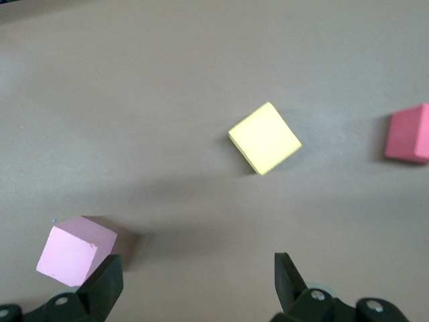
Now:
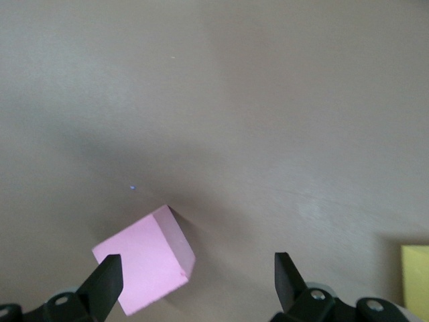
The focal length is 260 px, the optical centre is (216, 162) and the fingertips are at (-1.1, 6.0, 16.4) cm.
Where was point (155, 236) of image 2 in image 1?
[64, 237]
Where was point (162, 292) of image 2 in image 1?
[83, 264]
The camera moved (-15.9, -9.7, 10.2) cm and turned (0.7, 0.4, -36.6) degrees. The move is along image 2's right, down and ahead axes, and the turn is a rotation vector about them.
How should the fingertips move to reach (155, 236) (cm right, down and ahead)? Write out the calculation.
Same point in image 1: (64, 237)
Lens distortion: small
Without the rotation = (64, 237) rotated by (-0.7, -0.4, 36.6) degrees = (46, 134)
Parallax in x = 46 - 155 = -109 px
Pixels from centre = 46 - 216 = -170 px
Depth = (focal length · move right - pixels from centre · move ahead) / parallax = (260 · (-15.9) - (-170) · 10.2) / (-109) = (-4134 - (-1734)) / (-109) = -2400 / (-109) = 22.0 cm
Right of the camera = (x - centre x) · depth / focal length = (155 - 216) · 22.0 / 260 = -5.2 cm
Down from the camera = (y - centre y) · depth / focal length = (236 - 162) · 22.0 / 260 = 6.3 cm
From the fingertips = (right, down, depth) - fingertips = (-5.2, 6.3, 22.0) - (-1.1, 6.0, 16.4) = (-4.1, 0.3, 5.6) cm
Would closing now pinch that exact spot? no
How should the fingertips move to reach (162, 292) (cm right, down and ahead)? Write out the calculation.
Same point in image 1: (83, 264)
Lens distortion: small
Without the rotation = (83, 264) rotated by (-0.7, -0.4, 36.6) degrees = (45, 167)
Parallax in y = 167 - 292 = -125 px
Pixels from centre = 167 - 162 = 5 px
Depth = (focal length · move down - pixels from centre · move ahead) / parallax = (260 · (-9.7) - 5 · 10.2) / (-125) = (-2522 - 51) / (-125) = -2573 / (-125) = 20.6 cm
Right of the camera = (x - centre x) · depth / focal length = (162 - 216) · 20.6 / 260 = -4.3 cm
Down from the camera = (y - centre y) · depth / focal length = (292 - 162) · 20.6 / 260 = 10.3 cm
From the fingertips = (right, down, depth) - fingertips = (-4.3, 10.3, 20.6) - (-1.1, 6.0, 16.4) = (-3.2, 4.3, 4.2) cm
Would closing now pinch that exact spot? no
